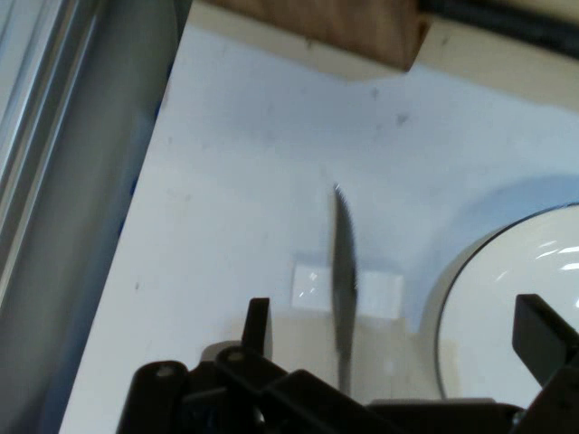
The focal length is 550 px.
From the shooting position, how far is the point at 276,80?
399mm

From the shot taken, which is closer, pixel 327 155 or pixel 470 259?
pixel 470 259

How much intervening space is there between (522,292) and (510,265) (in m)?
0.02

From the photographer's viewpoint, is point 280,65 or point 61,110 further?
point 61,110

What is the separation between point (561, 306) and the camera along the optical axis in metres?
0.33

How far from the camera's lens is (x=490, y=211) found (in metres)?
0.35

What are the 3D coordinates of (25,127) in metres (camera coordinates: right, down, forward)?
(-0.212, -0.072, 0.443)

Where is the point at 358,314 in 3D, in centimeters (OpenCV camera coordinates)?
(4.3, 6.1, 34.2)

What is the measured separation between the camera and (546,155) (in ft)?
1.14

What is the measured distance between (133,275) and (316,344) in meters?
0.14

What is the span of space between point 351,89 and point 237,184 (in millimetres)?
105

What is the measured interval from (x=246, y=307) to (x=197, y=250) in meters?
0.06

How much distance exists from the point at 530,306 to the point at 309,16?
0.26 meters

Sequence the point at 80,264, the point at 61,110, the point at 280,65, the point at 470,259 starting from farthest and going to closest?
the point at 80,264 → the point at 61,110 → the point at 280,65 → the point at 470,259

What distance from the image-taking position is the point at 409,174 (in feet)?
1.20

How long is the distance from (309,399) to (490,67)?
32.0cm

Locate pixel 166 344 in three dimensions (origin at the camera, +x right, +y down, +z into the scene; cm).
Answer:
(-8.6, 8.9, 38.1)

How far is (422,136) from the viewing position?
36.8 centimetres

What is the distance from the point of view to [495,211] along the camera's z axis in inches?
13.73

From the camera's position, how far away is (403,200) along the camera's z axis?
363 mm

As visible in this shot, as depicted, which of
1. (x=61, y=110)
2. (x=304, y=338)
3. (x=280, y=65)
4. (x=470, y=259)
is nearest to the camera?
(x=470, y=259)

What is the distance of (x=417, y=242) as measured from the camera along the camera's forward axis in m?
0.36

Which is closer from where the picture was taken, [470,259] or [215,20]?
[470,259]
